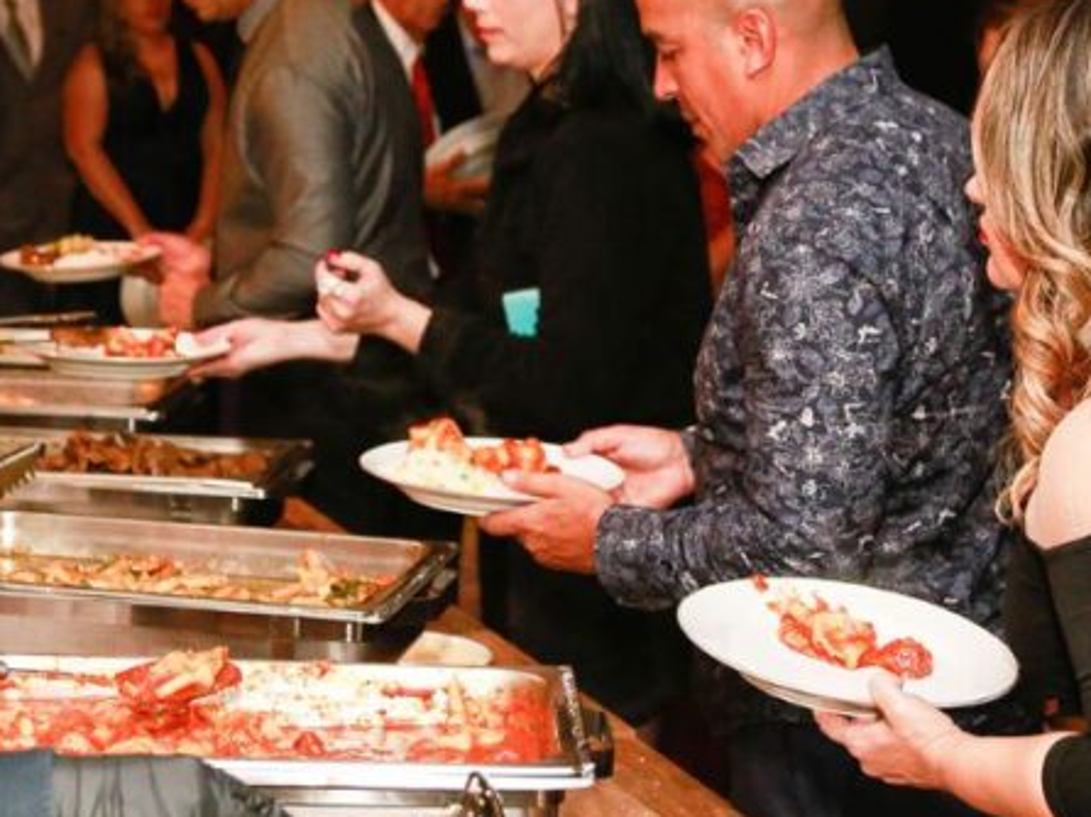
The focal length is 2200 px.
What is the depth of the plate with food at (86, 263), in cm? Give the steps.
Edge pixels: (0, 268), (150, 249)
True size ~ 29.7 cm
Size in pixels = sqrt((150 - 0)**2 + (268 - 249)**2) = 151 px
Distance = focal length * true size / size in pixels = 2200 * 29.7 / 151 = 432.7 cm
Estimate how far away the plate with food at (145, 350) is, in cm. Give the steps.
Edge pixels: (40, 350), (228, 350)
True size ~ 31.1 cm
Size in pixels = 228 - 40 = 188 px
Distance = focal length * true size / size in pixels = 2200 * 31.1 / 188 = 363.9 cm
